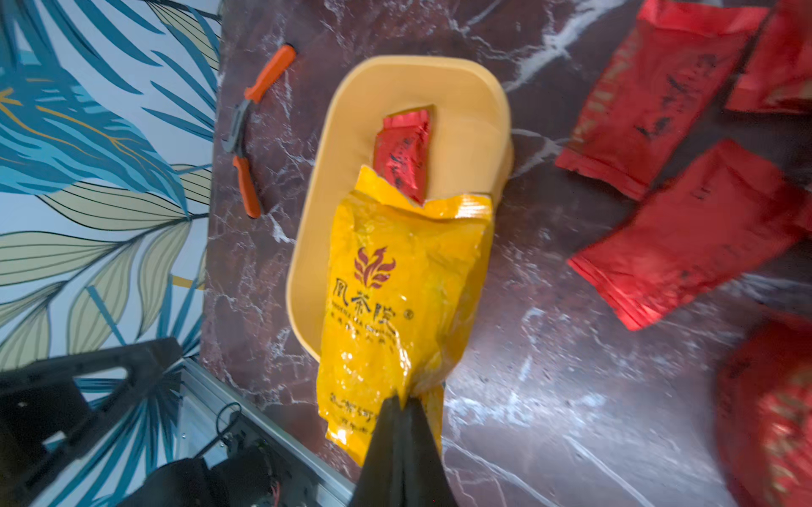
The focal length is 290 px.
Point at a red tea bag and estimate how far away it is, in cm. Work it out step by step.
Position in the image: (401, 141)
Edge pixels: (374, 154), (427, 157)
Apparent span = sqrt((427 - 374)**2 + (157 - 154)**2) = 53 px
Real span ~ 4.9 cm
Depth = focal length * real span / apparent span = 290 * 4.9 / 53 = 26.8 cm
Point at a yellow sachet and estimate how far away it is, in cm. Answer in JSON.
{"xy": [410, 254], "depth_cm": 8.6}
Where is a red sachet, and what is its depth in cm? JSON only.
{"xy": [672, 62], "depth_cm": 16.0}
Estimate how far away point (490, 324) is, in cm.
23.8
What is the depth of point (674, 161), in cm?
17.9
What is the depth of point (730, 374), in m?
0.154
